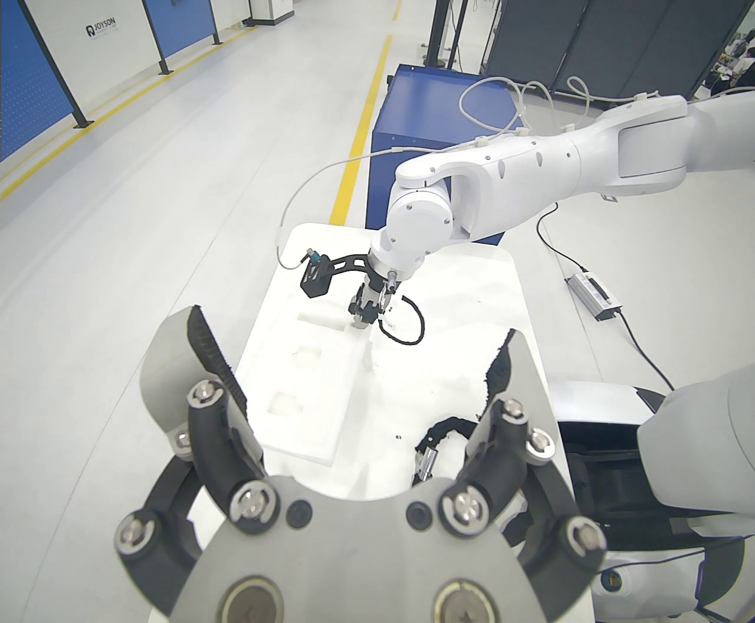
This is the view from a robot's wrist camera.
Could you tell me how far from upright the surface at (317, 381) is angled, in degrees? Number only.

88

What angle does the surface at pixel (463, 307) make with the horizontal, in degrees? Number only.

0

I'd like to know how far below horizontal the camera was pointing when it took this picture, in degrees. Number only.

52

